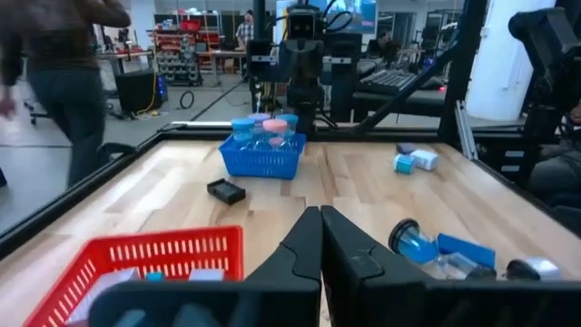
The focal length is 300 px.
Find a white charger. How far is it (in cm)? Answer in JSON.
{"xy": [424, 157], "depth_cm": 58.4}
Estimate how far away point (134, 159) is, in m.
0.621
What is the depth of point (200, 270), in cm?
30.2
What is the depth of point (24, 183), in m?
2.289
